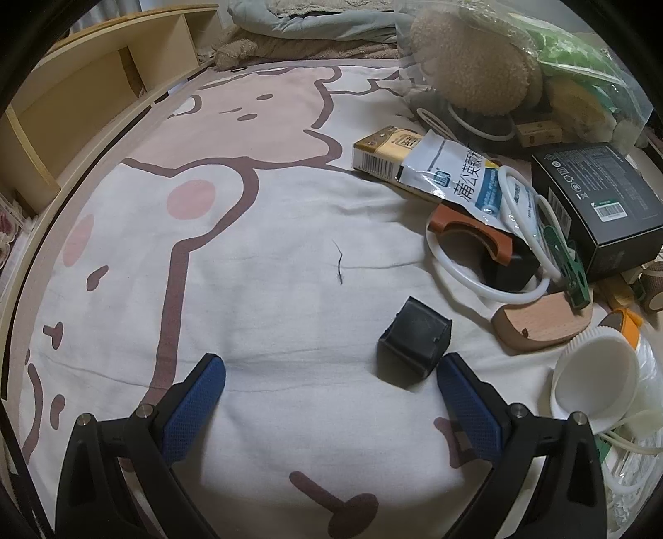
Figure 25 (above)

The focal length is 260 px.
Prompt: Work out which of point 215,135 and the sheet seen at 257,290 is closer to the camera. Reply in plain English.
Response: The nearer to the camera, of point 215,135 and the sheet seen at 257,290, is the sheet seen at 257,290.

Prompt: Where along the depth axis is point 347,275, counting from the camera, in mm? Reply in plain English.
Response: The z-distance from the camera to point 347,275 is 127 mm.

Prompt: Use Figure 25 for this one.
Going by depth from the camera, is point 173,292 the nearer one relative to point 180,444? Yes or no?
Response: no

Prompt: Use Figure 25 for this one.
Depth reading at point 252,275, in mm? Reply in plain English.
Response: In camera coordinates, point 252,275 has a depth of 127 mm.

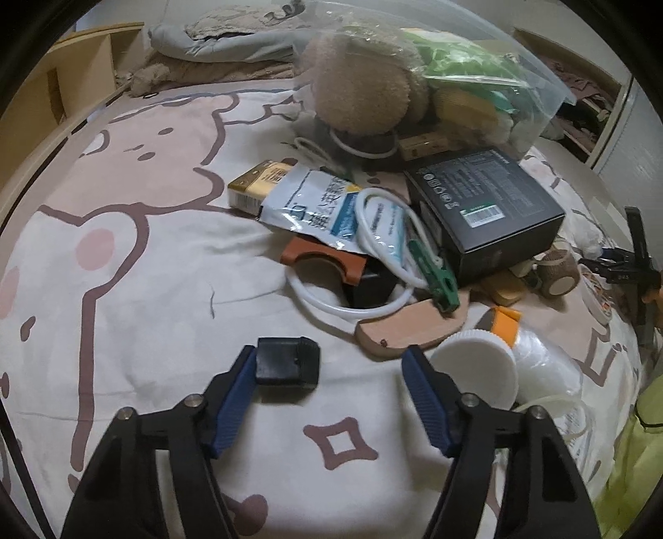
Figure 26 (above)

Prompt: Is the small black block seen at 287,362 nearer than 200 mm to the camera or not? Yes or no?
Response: yes

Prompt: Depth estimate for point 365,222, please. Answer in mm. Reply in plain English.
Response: In this image, the depth of point 365,222 is roughly 144 mm.

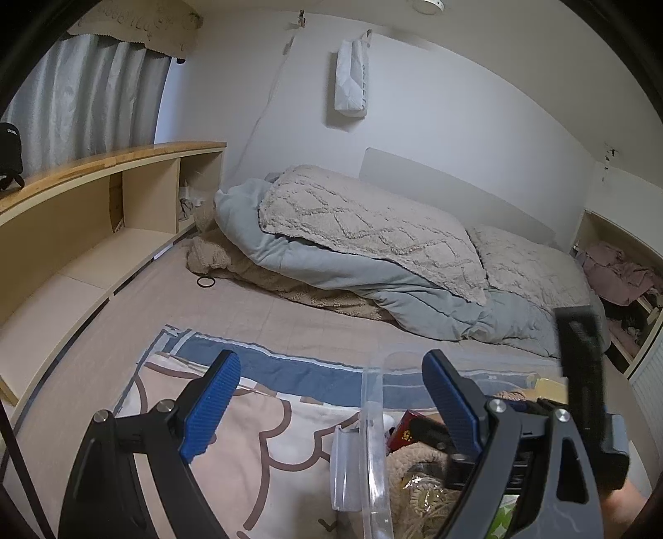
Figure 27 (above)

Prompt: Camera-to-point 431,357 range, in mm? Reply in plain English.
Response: Along the camera's viewing axis, point 431,357 is 104 mm out.

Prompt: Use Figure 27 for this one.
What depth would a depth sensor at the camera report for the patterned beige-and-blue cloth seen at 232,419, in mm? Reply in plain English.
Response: The z-distance from the camera to the patterned beige-and-blue cloth seen at 232,419 is 320 mm.

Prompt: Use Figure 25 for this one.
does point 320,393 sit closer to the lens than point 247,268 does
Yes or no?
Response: yes

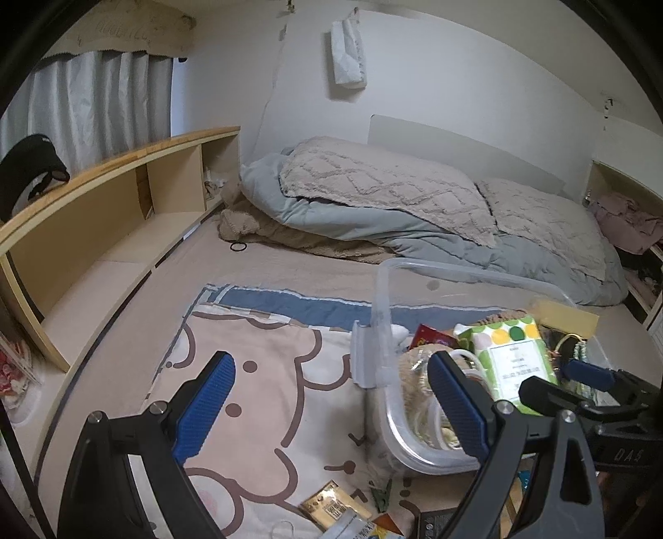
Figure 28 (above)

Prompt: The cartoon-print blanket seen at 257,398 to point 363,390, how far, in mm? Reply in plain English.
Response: The distance of the cartoon-print blanket seen at 257,398 from point 363,390 is about 170 mm.

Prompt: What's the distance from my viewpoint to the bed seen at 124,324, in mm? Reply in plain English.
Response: The depth at the bed seen at 124,324 is 403 mm.

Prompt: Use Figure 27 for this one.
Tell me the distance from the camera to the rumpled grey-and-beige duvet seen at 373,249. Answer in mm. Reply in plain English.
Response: The distance from the camera to the rumpled grey-and-beige duvet seen at 373,249 is 629 mm.

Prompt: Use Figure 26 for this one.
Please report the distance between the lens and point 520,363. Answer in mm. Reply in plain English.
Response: The depth of point 520,363 is 99 mm.

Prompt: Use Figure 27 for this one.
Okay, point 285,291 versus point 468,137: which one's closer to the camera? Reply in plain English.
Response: Between point 285,291 and point 468,137, the one that comes first in depth is point 285,291.

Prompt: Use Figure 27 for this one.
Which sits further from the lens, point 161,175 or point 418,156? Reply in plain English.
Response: Between point 418,156 and point 161,175, the one lying at greater depth is point 418,156.

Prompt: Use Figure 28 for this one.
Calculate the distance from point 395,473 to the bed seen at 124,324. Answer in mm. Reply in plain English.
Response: The actual distance between point 395,473 and the bed seen at 124,324 is close to 564 mm.

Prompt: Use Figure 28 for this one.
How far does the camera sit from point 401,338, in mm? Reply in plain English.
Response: Measured from the camera, point 401,338 is 347 mm away.

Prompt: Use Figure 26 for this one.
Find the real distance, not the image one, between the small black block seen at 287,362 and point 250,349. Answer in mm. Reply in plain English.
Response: Measured in 3D, the distance from the small black block seen at 287,362 to point 250,349 is 18 mm.

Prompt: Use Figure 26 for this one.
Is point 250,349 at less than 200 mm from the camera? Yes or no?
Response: yes

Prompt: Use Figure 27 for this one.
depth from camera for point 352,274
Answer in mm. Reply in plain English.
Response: From where the picture was taken, point 352,274 is about 600 mm away.

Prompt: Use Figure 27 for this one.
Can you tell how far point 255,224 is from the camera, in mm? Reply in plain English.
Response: The estimated depth of point 255,224 from the camera is 574 mm.

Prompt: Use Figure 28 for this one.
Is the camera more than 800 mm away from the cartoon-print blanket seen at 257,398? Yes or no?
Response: no

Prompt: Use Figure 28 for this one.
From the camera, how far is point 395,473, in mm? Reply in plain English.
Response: Along the camera's viewing axis, point 395,473 is 272 mm out.

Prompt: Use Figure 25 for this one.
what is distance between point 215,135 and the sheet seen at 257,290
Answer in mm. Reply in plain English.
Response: In the real scene, point 215,135 and the sheet seen at 257,290 are separated by 204 mm, point to point.

